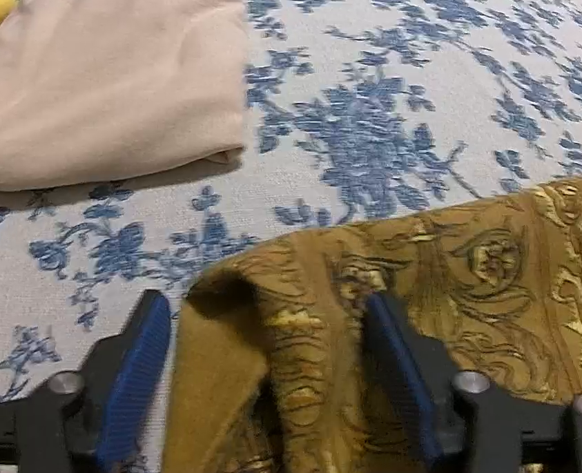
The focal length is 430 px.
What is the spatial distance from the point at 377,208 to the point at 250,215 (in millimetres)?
47

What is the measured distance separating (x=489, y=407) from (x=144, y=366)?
0.247ft

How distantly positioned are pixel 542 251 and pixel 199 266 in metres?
0.114

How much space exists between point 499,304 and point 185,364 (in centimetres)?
9.5

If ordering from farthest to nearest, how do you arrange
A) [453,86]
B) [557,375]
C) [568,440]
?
[453,86], [557,375], [568,440]

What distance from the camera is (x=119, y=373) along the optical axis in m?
0.081

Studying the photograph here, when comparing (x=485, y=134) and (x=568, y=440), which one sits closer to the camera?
(x=568, y=440)

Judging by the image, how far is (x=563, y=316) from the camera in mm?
119

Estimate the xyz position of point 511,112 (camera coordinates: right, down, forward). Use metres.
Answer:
(0.121, -0.064, 0.201)

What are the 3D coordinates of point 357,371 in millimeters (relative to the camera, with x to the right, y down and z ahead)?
(17, 34, 102)

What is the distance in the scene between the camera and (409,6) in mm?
264

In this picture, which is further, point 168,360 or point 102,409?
point 168,360

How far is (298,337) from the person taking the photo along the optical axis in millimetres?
96

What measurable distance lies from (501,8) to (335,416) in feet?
1.137

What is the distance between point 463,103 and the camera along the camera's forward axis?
0.657 feet

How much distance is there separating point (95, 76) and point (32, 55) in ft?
0.133

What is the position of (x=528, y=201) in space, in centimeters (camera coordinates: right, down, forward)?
(8.1, -1.0, 12.8)

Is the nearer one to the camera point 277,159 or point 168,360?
point 168,360

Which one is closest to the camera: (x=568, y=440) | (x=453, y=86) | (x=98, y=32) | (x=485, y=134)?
(x=568, y=440)

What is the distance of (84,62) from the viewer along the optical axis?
0.507 ft

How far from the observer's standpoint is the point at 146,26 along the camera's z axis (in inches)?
6.62

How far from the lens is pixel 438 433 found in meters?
0.068

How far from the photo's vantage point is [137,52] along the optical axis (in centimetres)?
16.0
